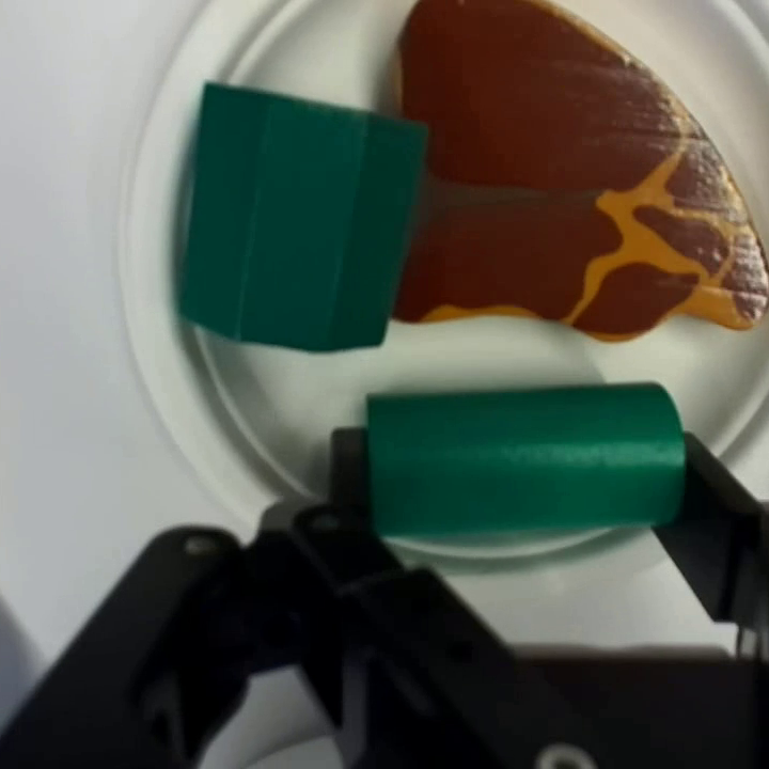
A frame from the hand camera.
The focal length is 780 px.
Estimate how far from the lens the faceted green block at pixel 304,163 is. [millimeters] -> 136 mm
Can the hand, opened 20 mm, get around the faceted green block at pixel 304,163? Write 1 for yes and 0 for no. -> 0
How much distance lies between the white plate at pixel 253,402 and the brown toy steak at pixel 590,233, point to point? [millimeters] -> 79 mm
